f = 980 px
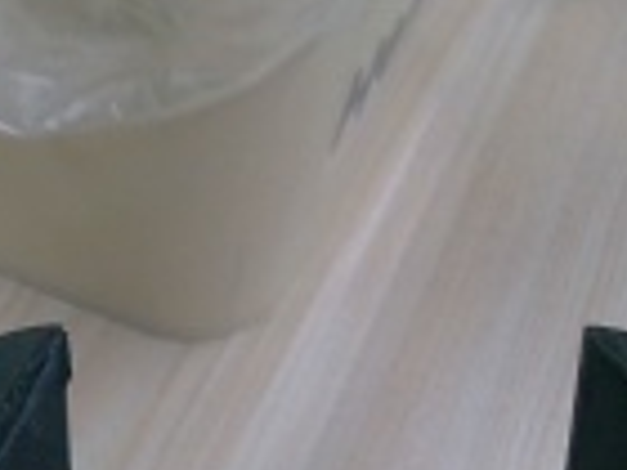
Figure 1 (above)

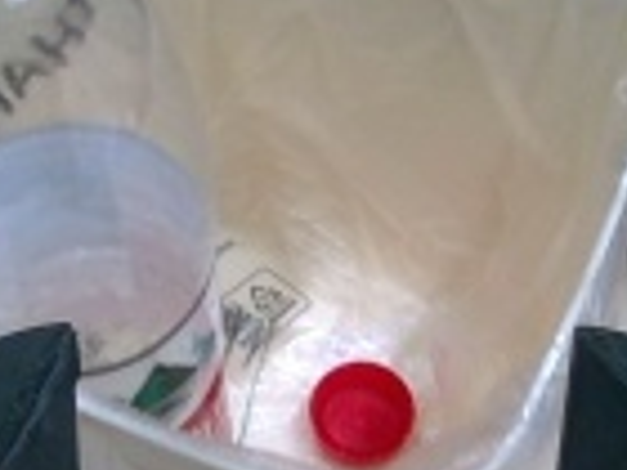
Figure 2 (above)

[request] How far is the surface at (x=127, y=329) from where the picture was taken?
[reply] It's about 17.6 cm away.
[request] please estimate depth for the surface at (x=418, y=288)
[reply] About 33.4 cm.
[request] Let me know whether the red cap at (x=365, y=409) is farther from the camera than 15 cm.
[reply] Yes.
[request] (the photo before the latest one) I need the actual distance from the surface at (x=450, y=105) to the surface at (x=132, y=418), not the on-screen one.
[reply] It comes to 13.4 cm.
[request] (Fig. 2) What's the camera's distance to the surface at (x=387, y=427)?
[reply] Its depth is about 30.4 cm.
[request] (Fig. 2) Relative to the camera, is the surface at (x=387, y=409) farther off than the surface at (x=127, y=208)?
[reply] Yes.
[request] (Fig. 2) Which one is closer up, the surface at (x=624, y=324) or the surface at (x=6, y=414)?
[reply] The surface at (x=6, y=414) is nearer.
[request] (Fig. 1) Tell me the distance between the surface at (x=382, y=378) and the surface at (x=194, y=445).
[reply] Just about 4.7 cm.
